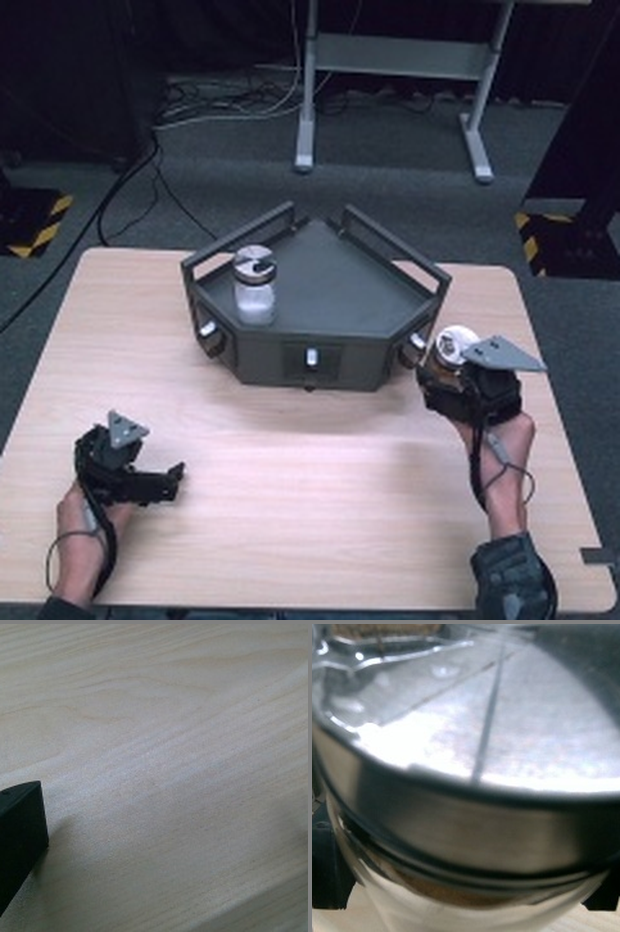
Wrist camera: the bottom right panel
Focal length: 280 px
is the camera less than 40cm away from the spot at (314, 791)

Yep.

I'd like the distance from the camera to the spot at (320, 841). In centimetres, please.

6.7cm.

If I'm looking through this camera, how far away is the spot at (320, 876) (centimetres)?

6.5cm.

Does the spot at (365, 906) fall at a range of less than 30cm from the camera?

Yep.

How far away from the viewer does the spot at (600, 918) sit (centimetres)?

23.2cm.

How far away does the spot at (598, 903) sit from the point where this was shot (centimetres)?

8.2cm.

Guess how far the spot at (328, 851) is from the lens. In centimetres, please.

6.6cm.

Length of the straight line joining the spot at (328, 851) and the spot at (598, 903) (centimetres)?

7.4cm.

